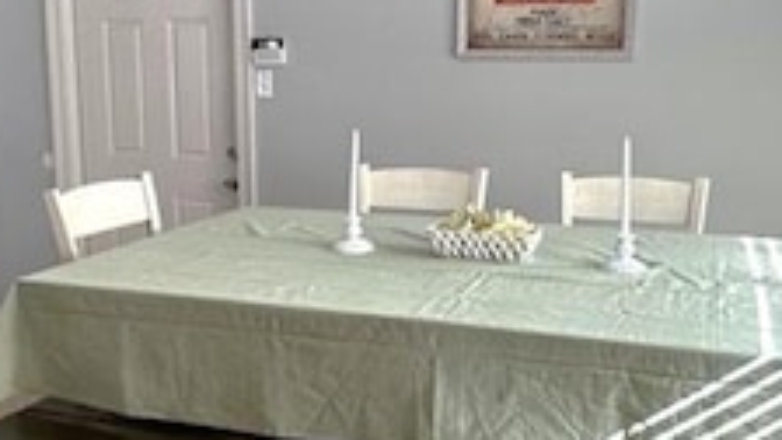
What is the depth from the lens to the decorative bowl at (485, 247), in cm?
210.4
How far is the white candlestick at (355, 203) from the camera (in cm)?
223.4
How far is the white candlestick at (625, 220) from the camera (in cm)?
199.9
